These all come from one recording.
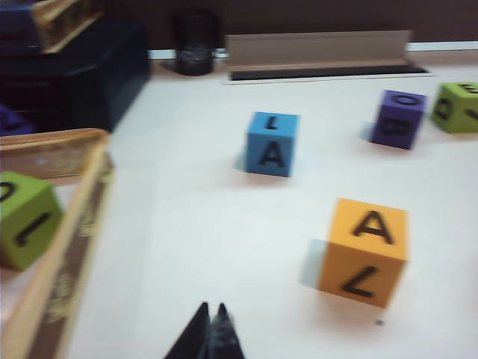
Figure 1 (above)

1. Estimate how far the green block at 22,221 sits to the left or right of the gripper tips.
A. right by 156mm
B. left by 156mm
B. left by 156mm
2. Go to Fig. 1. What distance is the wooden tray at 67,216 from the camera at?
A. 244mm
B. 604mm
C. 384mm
A. 244mm
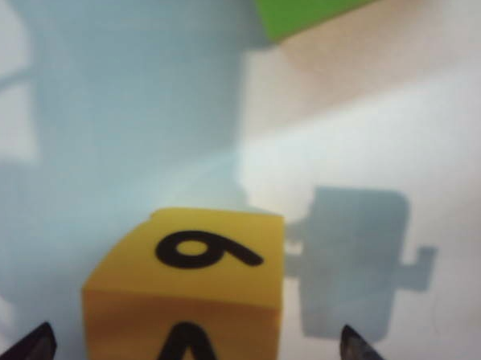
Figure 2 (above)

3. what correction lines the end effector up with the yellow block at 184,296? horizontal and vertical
left by 1mm / up by 17mm
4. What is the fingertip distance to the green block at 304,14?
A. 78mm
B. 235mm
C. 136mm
A. 78mm
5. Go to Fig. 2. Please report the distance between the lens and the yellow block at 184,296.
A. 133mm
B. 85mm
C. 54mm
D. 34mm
B. 85mm
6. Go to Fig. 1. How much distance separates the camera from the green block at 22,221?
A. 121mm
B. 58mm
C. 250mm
C. 250mm
